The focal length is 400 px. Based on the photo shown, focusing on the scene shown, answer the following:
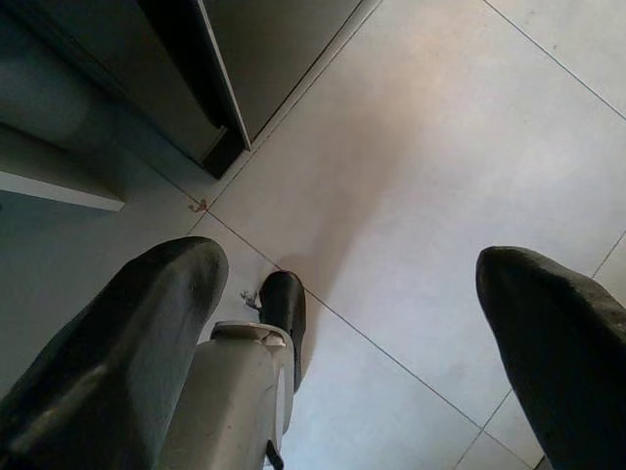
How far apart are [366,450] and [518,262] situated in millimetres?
663

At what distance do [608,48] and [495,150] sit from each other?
0.861ft

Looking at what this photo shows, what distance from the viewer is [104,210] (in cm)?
61.7

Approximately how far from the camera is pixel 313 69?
0.635 meters

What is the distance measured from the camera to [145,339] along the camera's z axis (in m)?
0.062

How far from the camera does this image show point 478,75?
2.151 ft

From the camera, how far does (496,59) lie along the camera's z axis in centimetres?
65.8

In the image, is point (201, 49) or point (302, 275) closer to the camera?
point (201, 49)

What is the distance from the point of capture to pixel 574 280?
0.073m

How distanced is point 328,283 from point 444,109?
345 mm

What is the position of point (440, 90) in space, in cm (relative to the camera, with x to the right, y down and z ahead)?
(21.0, -23.3, 65.1)

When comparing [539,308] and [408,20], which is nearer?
[539,308]

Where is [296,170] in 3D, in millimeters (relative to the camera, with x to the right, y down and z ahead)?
(-27, -97, 634)

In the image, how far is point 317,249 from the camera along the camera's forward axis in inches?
25.14

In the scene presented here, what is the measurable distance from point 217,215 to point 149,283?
0.573m

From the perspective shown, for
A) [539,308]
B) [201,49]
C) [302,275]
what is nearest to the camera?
[539,308]

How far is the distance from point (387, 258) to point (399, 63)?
0.322 m

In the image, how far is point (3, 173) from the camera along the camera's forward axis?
0.372 m

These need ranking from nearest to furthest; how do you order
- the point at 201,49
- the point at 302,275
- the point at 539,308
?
the point at 539,308 < the point at 201,49 < the point at 302,275

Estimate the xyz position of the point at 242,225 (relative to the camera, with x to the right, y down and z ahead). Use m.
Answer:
(-0.114, -0.009, 0.631)

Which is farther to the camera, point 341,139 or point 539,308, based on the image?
point 341,139

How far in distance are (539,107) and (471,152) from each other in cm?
14.1

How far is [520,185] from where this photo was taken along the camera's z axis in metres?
0.660
